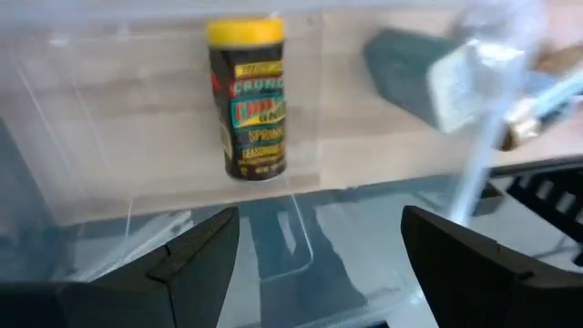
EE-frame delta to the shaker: Left: 4.0 centimetres; up: 3.2 centimetres; forward: 9.5 centimetres.
